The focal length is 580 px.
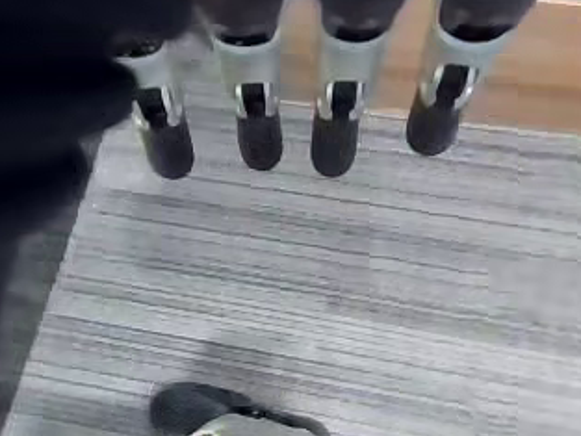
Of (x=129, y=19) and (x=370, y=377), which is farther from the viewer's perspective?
(x=370, y=377)

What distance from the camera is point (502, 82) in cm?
62.4

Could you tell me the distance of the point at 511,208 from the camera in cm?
63.9

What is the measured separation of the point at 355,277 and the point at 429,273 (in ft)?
0.252

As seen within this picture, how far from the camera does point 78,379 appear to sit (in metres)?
0.615

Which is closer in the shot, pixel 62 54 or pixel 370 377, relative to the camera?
pixel 62 54

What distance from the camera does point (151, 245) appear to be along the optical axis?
2.164ft

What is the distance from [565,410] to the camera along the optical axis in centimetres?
56.8

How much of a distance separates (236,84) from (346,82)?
2.8cm

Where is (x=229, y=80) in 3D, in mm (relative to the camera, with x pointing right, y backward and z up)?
(-16, -153, 35)

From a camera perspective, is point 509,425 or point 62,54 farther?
point 509,425

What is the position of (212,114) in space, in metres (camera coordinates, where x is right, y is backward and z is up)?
(-0.094, -0.709, 0.124)

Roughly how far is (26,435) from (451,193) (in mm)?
527

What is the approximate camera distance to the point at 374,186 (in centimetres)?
66.1

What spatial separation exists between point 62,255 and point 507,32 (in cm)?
63.7

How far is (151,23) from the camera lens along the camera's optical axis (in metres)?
0.062

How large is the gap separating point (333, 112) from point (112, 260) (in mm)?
544

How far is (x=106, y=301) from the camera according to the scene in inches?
25.27

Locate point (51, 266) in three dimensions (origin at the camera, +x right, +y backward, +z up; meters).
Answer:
(-0.278, -0.663, -0.056)

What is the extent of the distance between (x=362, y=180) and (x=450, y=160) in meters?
0.097

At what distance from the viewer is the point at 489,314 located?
0.605 meters
